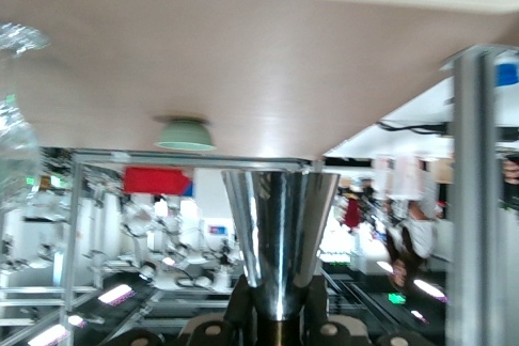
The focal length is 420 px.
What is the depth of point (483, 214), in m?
0.436
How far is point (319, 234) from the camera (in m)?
0.135
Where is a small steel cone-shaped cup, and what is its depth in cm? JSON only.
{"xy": [280, 207], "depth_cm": 12.7}
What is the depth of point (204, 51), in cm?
50.6
